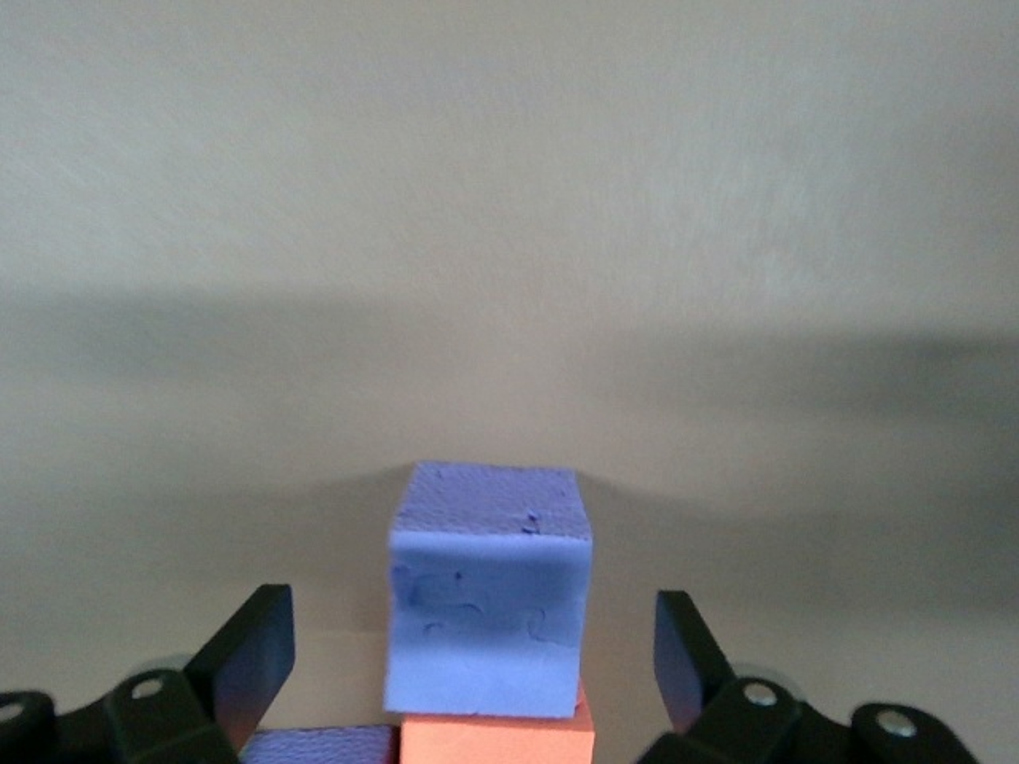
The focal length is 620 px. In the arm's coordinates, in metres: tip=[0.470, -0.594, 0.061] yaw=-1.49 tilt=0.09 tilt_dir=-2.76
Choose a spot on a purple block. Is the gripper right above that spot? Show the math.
Purple block: pixel (488, 592)
Going straight down, the gripper lands at: (476, 611)
Error right in the image ≈ 0.002 m
Error up in the image ≈ 0.006 m
Image right, in the arm's axes = (cos(yaw), sin(yaw)) = (cos(-1.49), sin(-1.49)) = (0.081, -0.997)
Image up, in the arm's axes = (-sin(yaw), cos(yaw)) = (0.997, 0.081)
Move = error right × image right + error up × image up = 0.002 × (0.081, -0.997) + 0.006 × (0.997, 0.081) = (0.006, -0.002) m
Goal = tip + move = (0.470, -0.594) + (0.006, -0.002) = (0.476, -0.596) m
Length of the move = √(0.006² + (-0.002)²) = 0.006 m
Lined up (within 0.02 m)? 0.006 < 0.02, so yes
